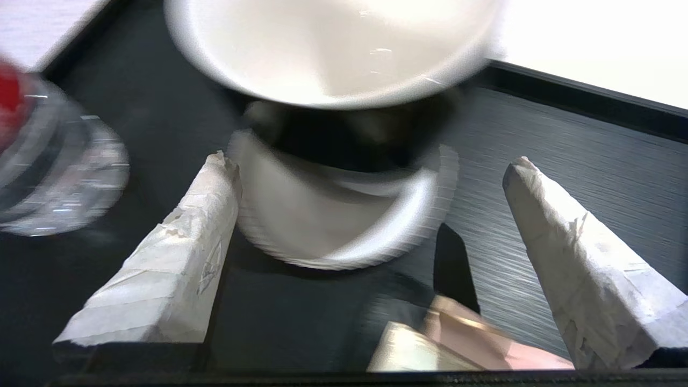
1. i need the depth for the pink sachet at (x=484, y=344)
roughly 125 millimeters
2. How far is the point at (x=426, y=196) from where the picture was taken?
roughly 159 millimeters
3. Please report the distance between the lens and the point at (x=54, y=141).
roughly 136 millimeters
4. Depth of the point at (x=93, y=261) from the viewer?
roughly 163 millimeters
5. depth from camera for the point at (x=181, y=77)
roughly 196 millimeters
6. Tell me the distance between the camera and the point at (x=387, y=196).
roughly 153 millimeters
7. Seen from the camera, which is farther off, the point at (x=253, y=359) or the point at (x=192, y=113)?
the point at (x=192, y=113)
